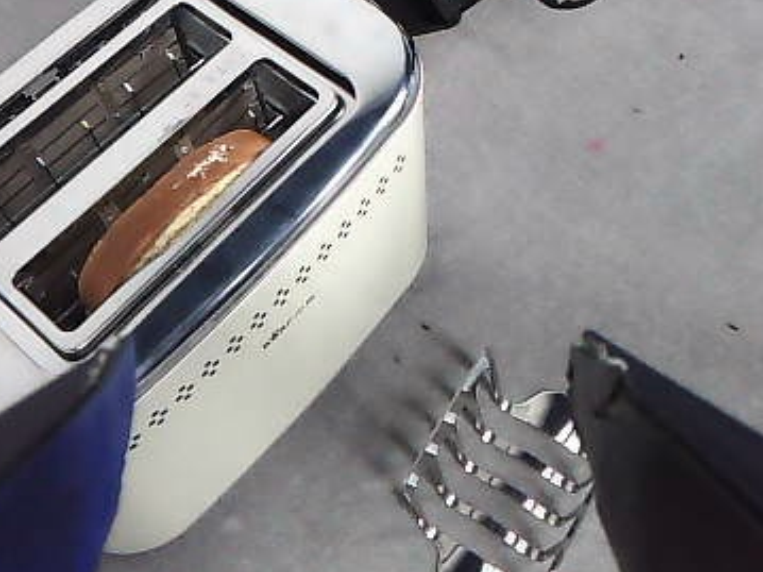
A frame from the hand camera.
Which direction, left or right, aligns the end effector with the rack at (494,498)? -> Right.
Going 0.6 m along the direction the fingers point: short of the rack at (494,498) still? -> No.
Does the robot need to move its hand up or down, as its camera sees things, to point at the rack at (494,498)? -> Down.
